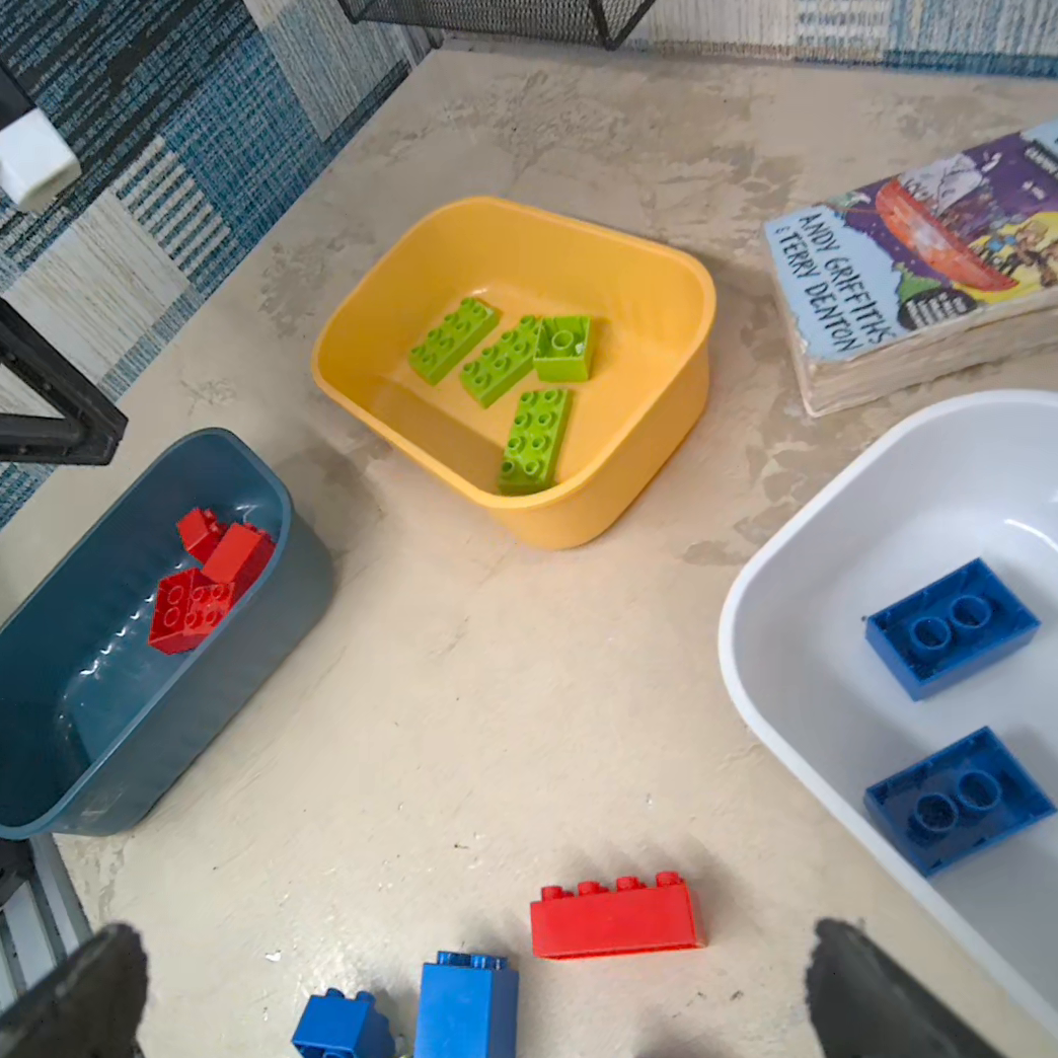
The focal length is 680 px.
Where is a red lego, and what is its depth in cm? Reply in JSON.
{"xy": [633, 918], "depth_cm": 26.5}
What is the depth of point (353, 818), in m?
0.367
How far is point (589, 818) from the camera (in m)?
0.318
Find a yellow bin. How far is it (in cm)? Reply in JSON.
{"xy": [532, 259], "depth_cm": 45.5}
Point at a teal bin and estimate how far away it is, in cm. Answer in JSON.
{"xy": [93, 715], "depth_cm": 48.3}
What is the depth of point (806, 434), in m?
0.356
